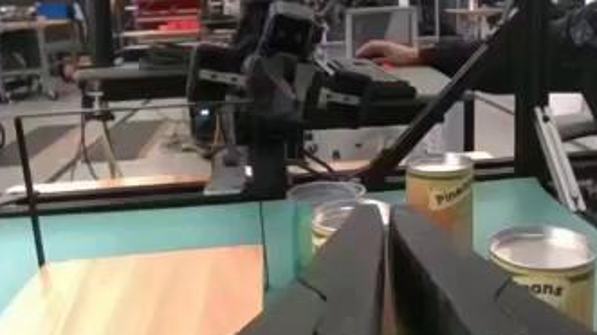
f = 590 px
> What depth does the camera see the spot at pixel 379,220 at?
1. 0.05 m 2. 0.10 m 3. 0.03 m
2
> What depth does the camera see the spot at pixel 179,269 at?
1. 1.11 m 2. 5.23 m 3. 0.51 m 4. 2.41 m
3
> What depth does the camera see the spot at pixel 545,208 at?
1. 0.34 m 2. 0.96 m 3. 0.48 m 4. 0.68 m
4
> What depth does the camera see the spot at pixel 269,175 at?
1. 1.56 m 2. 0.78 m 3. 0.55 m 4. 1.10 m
2
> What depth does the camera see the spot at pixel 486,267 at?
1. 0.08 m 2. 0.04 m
1
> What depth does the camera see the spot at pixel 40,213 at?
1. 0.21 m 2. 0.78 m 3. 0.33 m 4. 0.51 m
2
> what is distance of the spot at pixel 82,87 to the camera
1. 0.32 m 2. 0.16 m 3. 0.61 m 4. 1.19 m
4
